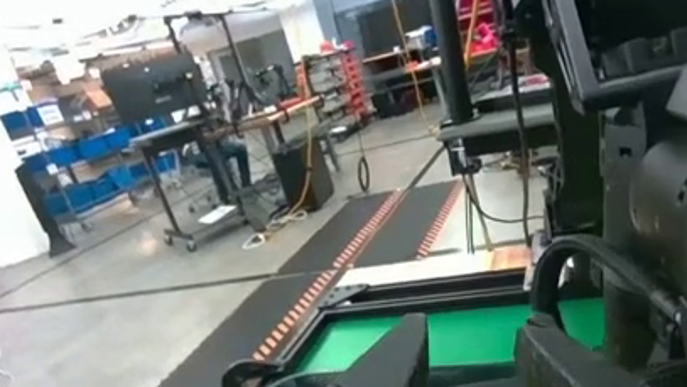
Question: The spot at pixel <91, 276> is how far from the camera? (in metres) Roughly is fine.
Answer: About 4.6 metres.

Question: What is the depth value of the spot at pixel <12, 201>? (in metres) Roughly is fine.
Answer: About 5.5 metres.

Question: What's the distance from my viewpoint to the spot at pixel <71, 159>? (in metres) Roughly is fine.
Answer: About 5.6 metres.

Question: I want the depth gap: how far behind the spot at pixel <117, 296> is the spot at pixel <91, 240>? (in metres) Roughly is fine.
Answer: About 1.8 metres.

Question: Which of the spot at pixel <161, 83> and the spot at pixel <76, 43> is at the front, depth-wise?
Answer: The spot at pixel <161, 83>.

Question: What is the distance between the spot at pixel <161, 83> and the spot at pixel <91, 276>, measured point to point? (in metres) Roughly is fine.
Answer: About 1.6 metres.

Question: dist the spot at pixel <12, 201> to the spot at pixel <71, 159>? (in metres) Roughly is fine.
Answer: About 0.6 metres.

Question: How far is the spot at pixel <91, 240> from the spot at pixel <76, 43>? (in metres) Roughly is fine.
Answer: About 1.8 metres.

